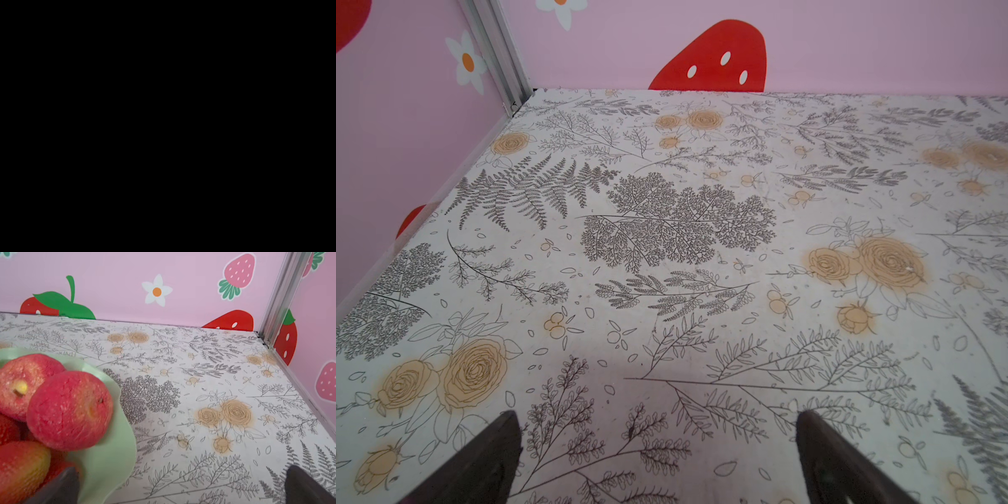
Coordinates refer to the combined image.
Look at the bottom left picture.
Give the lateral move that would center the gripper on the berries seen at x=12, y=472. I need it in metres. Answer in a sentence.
Laterally, the berries seen at x=12, y=472 lies away from the gripper tips by 0.101 metres to the left.
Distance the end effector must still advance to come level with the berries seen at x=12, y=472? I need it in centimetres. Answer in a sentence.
The axial distance from the jaws to the berries seen at x=12, y=472 is 2.3 centimetres.
